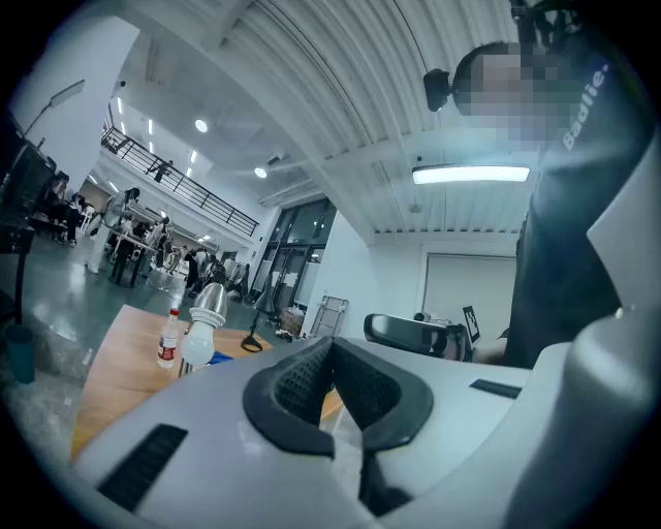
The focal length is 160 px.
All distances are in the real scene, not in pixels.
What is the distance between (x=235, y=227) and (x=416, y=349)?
7106mm

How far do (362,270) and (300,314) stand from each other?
1824mm

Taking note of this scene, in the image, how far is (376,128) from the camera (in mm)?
1291

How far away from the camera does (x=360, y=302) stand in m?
3.00

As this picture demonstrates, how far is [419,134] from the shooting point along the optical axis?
117.5 cm

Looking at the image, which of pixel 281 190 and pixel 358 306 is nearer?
pixel 358 306

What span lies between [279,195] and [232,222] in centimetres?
221.8

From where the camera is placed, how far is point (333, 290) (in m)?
3.43

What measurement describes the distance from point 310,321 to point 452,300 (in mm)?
2872

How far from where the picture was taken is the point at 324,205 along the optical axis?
5378 millimetres

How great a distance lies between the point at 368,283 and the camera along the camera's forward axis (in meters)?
3.07

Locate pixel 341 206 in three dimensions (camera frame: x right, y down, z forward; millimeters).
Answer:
(171, -890, 2357)

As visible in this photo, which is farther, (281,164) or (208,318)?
(281,164)

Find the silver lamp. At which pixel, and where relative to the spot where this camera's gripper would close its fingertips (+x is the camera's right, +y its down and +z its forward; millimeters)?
(206, 316), offset (-194, 27, 80)

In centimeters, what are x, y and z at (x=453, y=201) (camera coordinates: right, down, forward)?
(178.4, -88.0, 182.2)

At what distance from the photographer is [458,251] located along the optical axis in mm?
2370

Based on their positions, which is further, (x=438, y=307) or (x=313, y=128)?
(x=438, y=307)

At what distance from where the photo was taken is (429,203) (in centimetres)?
202.9
